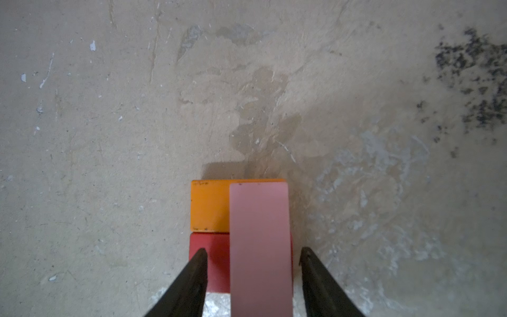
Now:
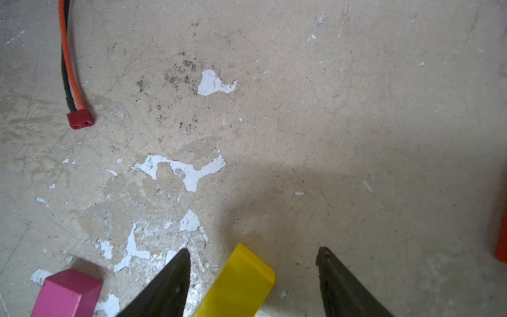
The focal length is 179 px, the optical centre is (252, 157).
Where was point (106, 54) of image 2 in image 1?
out of view
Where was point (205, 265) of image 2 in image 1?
out of view
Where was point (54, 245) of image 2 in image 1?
out of view
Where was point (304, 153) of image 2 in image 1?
[49, 240]
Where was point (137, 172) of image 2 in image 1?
out of view
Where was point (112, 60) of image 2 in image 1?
out of view
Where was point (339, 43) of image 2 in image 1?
[57, 125]
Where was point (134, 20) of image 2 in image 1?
out of view
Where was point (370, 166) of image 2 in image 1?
[98, 231]
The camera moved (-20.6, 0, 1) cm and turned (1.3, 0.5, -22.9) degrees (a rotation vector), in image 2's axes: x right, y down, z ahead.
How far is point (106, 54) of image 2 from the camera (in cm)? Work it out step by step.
In image 1: out of view, so can't triangulate
Depth ~ 15.3 cm
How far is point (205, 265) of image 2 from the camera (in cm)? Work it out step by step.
In image 1: out of view, so can't triangulate
Depth ~ 11.9 cm
